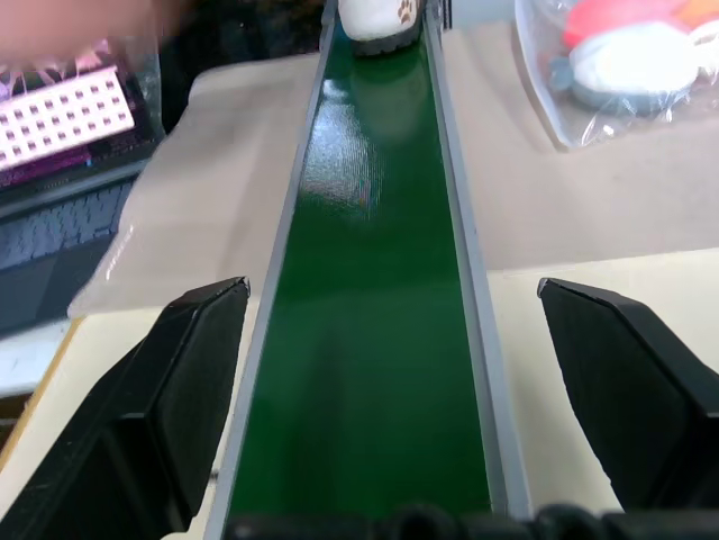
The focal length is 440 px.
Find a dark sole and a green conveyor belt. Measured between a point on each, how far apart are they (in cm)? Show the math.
Dark sole: pixel (383, 45), depth ≈ 31.8 cm
Green conveyor belt: pixel (363, 426), depth ≈ 12.2 cm
Difference across the image ≈ 20.9 cm
Depth difference = 31.8 - 12.2 = 19.6 cm
Straight-line distance = sqrt(difference across the image^2 + depth difference^2) = sqrt(20.9^2 + 19.6^2) = 28.7 cm
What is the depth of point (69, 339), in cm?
27.9
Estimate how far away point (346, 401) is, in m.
0.128
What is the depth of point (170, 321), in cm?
7.4
